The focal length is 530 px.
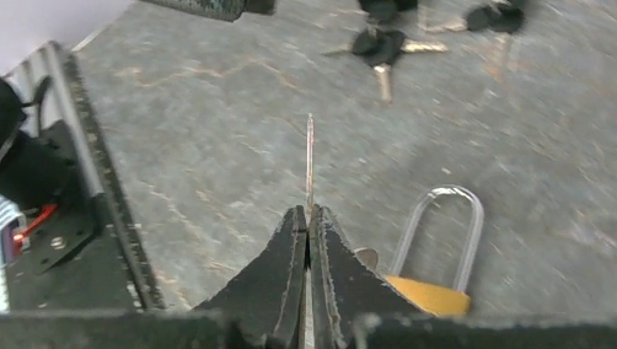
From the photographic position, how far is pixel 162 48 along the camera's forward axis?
0.603 m

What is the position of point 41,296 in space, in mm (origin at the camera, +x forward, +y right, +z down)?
(456, -228, 104)

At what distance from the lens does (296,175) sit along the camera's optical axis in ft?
1.353

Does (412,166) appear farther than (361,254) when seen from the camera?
Yes

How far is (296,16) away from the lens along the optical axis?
52.5cm

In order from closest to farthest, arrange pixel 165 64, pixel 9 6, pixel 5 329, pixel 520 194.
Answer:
pixel 5 329 → pixel 520 194 → pixel 165 64 → pixel 9 6

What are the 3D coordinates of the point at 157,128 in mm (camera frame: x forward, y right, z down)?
(525, -149, -46)

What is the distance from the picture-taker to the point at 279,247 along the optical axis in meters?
0.109

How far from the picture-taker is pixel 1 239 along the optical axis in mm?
536

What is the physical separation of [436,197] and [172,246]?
21.3 centimetres

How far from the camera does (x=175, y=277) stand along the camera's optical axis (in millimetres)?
411

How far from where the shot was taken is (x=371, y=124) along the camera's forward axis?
1.334 ft

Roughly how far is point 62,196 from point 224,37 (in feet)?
0.745

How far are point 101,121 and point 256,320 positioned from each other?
1.820ft

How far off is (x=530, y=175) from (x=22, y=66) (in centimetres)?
69.7

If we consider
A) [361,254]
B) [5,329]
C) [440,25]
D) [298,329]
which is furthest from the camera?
[440,25]

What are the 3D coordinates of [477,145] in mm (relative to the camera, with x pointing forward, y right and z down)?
(356, 114, -20)

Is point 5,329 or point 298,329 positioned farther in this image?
point 298,329

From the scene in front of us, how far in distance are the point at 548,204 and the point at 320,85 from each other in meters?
0.216

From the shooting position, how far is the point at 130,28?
0.667m

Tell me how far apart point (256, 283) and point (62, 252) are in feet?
1.422

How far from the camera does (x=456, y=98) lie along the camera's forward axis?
384 millimetres

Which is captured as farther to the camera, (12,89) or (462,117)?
(12,89)
